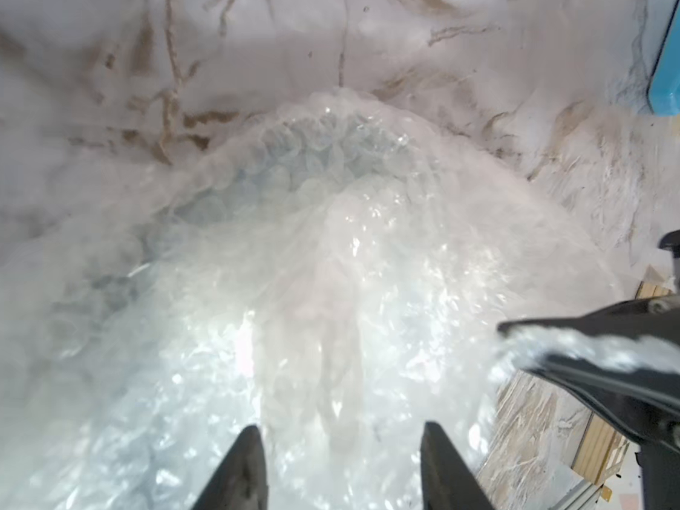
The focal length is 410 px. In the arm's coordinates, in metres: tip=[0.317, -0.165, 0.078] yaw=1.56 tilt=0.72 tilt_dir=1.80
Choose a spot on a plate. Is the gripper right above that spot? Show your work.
Plate: pixel (236, 193)
Going straight down, the gripper lands at: (239, 328)
Gap right in the image ≈ 0.006 m
Gap up in the image ≈ 0.041 m
Image right, in the arm's axes = (cos(yaw), sin(yaw)) = (cos(1.56), sin(1.56)) = (0.011, 1.000)
Image up, in the arm's axes = (-sin(yaw), cos(yaw)) = (-1.000, 0.011)
Move = gap right × image right + gap up × image up = 0.006 × (0.011, 1.000) + 0.041 × (-1.000, 0.011) = (-0.041, 0.006) m
Goal = tip + move = (0.317, -0.165) + (-0.041, 0.006) = (0.276, -0.159) m
Length of the move = √((-0.041)² + 0.006²) = 0.041 m
Lined up (within 0.02 m)? 0.041 ≥ 0.02, so no
